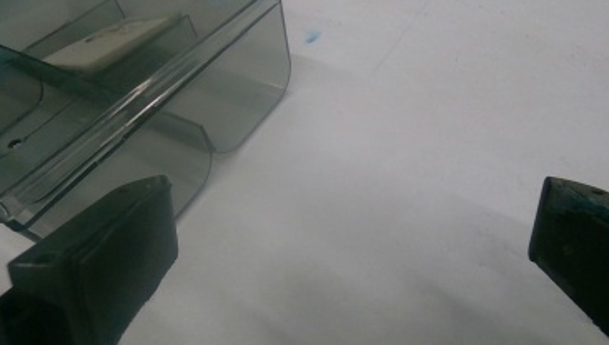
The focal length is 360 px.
depth at point (308, 187) = 146 mm
distance camera to point (388, 155) = 150 mm
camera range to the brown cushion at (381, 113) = Not found
